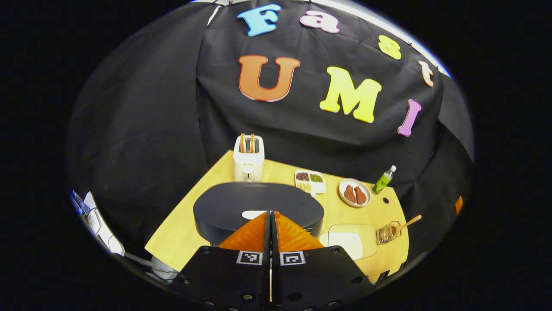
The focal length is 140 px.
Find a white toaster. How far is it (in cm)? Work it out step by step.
Position in the image: (248, 160)
Opposite edges: (233, 157), (264, 157)
Size in the image = 264 - 233 = 31 px
Real size ≈ 11.3 cm
Depth = focal length * real size / size in the image = 140 * 11.3 / 31 = 51.0 cm
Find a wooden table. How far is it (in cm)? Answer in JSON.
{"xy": [181, 233], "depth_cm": 30.9}
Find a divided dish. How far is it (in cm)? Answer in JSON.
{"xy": [310, 181], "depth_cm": 62.6}
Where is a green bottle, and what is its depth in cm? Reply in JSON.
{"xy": [384, 179], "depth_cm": 52.4}
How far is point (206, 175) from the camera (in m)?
0.569
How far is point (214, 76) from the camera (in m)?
0.586
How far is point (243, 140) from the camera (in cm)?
57.0
